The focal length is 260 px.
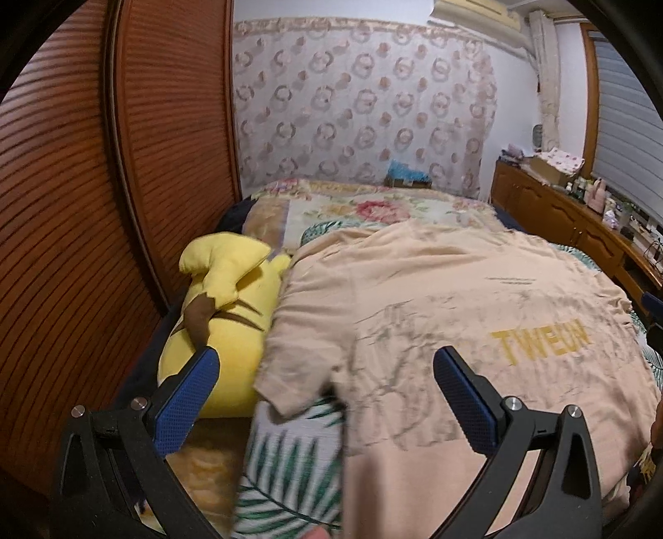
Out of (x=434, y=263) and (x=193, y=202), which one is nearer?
(x=434, y=263)

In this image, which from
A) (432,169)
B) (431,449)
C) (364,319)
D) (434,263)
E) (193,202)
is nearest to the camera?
(431,449)

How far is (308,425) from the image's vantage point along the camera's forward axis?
0.155m

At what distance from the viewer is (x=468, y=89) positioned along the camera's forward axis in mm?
1384

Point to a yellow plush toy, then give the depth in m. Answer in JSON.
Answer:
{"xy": [224, 315], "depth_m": 0.345}

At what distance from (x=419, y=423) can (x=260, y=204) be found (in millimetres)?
1034

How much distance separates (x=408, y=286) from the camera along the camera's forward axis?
0.878 feet

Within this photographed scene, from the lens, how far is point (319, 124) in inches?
67.80

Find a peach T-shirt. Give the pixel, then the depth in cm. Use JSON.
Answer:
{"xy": [434, 290], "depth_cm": 26.2}

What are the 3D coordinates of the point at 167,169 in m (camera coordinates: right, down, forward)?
(-0.460, -0.322, 0.599)

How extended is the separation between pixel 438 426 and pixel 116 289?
67.7 centimetres

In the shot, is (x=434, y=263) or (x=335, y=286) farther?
(x=434, y=263)

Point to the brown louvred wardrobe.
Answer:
[83,207]

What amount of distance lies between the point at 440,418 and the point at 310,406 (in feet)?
0.314

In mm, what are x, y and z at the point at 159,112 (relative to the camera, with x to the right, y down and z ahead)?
(-460, -464, 487)

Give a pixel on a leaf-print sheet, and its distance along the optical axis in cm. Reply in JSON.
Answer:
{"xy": [290, 469], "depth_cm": 12.8}

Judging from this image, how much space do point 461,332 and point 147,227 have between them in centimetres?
70.1

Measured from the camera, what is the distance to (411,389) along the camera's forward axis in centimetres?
17.5

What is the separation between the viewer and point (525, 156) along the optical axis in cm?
140.4

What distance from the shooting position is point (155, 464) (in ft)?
0.128

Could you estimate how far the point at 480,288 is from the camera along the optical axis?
267mm
